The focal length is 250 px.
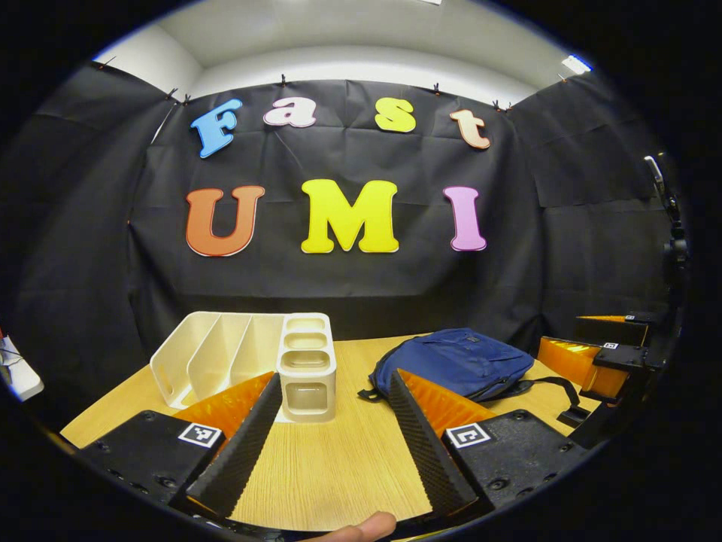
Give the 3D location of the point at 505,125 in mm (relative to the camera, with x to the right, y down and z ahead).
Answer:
(657, -728, 714)

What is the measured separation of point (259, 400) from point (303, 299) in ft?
2.269

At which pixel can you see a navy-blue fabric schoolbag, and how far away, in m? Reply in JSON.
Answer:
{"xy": [457, 362], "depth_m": 0.437}

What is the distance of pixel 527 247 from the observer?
746 mm

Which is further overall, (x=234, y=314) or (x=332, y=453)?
(x=234, y=314)

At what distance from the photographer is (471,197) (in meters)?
0.798

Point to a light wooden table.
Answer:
(329, 467)

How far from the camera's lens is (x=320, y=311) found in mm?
791

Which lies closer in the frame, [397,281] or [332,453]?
[332,453]

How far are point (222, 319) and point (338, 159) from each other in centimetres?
70.2

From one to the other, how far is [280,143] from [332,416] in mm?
960

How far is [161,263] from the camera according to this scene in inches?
25.48

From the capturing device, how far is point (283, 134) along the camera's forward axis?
73.4 centimetres

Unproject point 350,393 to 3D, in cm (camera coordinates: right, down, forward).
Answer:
(-1.7, 30.4, 45.9)

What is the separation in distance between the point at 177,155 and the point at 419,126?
3.257 feet

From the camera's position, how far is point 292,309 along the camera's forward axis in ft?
2.527

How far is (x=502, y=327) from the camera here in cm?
77.9

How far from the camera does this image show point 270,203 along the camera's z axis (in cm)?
74.3
